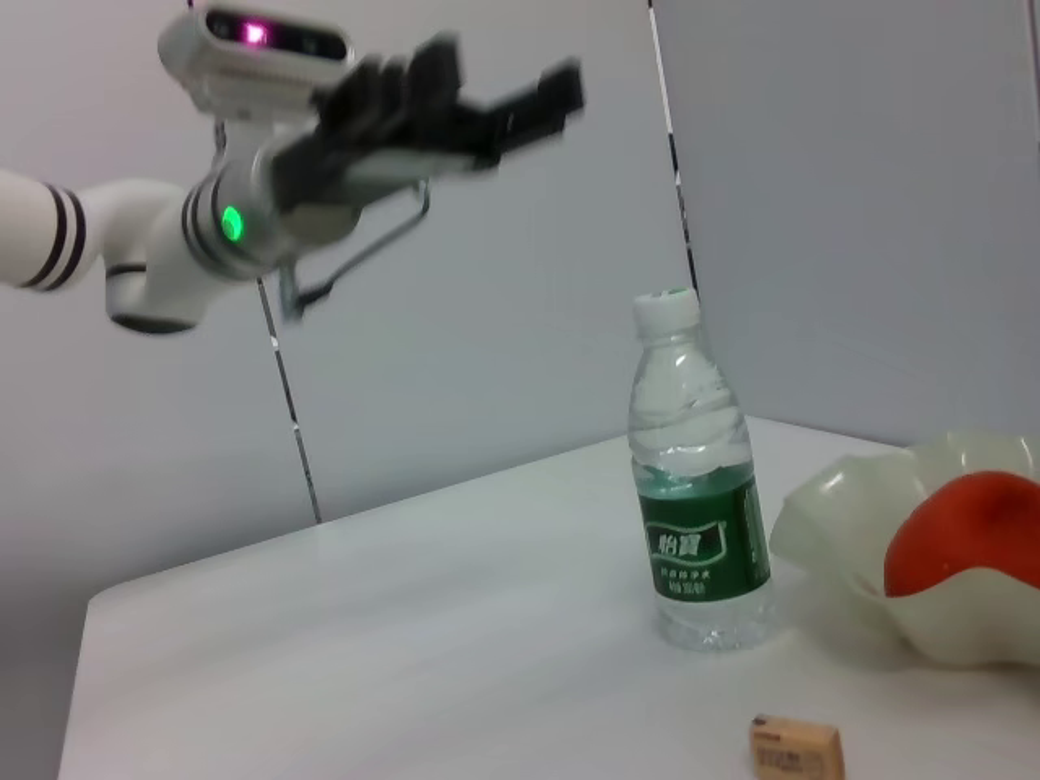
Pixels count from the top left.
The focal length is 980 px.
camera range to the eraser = 14.5 inches
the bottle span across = 2.3 inches
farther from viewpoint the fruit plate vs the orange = the fruit plate
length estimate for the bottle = 7.1 inches
